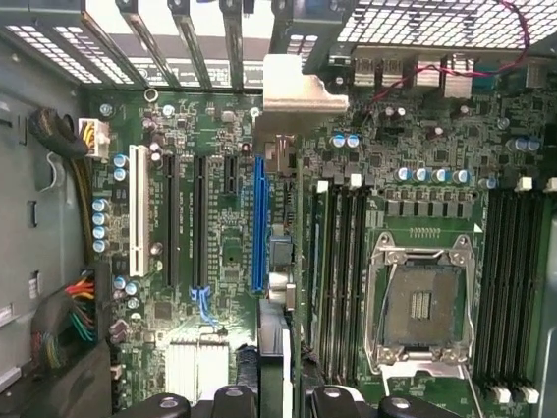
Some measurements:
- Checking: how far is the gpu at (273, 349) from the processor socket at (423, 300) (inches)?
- About 7.2 inches
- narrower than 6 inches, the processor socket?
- Yes
